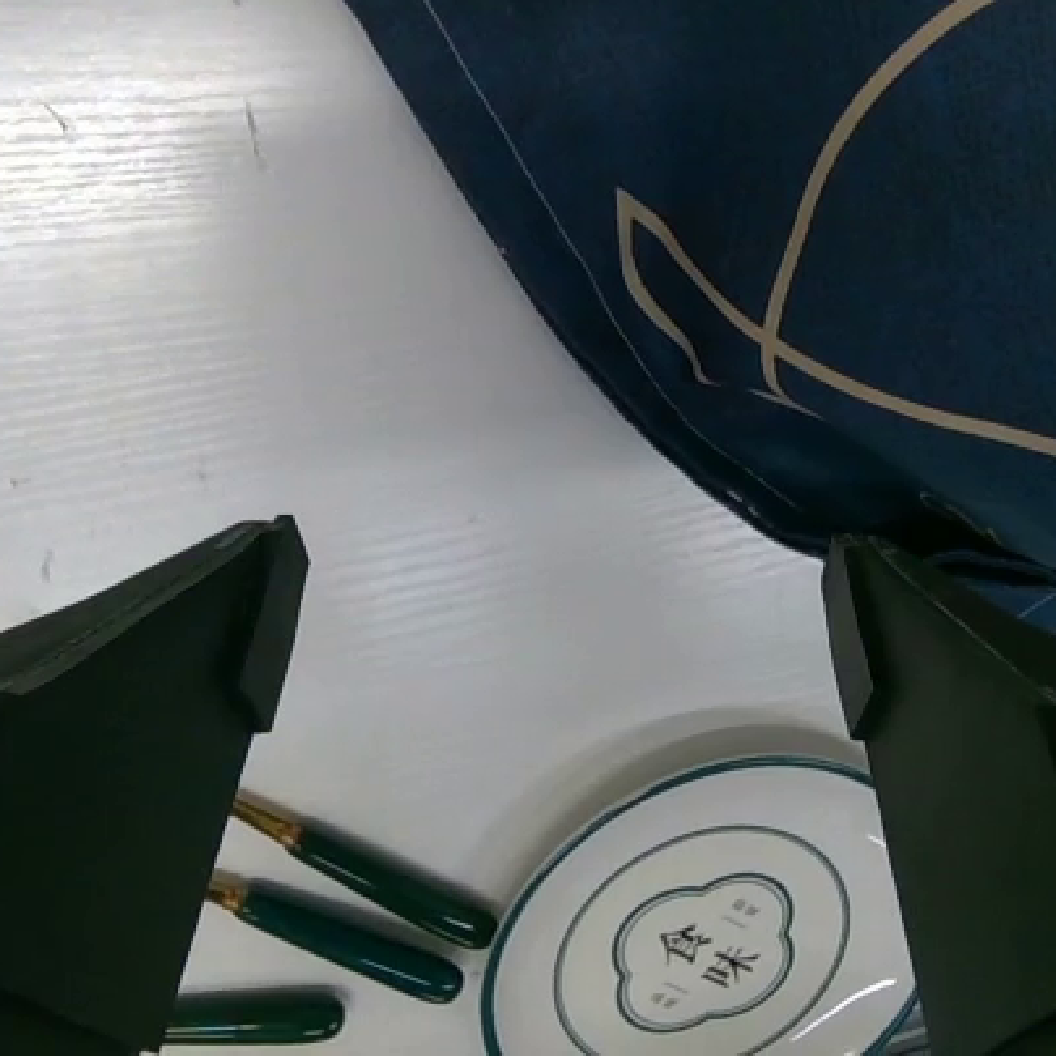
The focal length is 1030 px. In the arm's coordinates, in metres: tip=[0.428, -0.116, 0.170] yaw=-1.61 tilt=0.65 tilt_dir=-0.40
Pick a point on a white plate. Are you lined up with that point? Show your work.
White plate: pixel (717, 918)
Spot straight below the gripper: (442, 351)
Offset right in the picture ~ 0.094 m
Offset up in the picture ~ -0.222 m
Picture right, in the arm's axes = (cos(yaw), sin(yaw)) = (cos(-1.61), sin(-1.61)) = (-0.039, -0.999)
Picture up, in the arm's axes = (-sin(yaw), cos(yaw)) = (0.999, -0.039)
Move = offset right * picture right + offset up * picture up = 0.094 * (-0.039, -0.999) + (-0.222) * (0.999, -0.039) = (-0.225, -0.085) m
Target = tip + move = (0.428, -0.116) + (-0.225, -0.085) = (0.203, -0.201) m
Distance to move = sqrt((-0.225)**2 + (-0.085)**2) = 0.241 m
Lined up (within 0.02 m)? 0.241 >= 0.02, so no
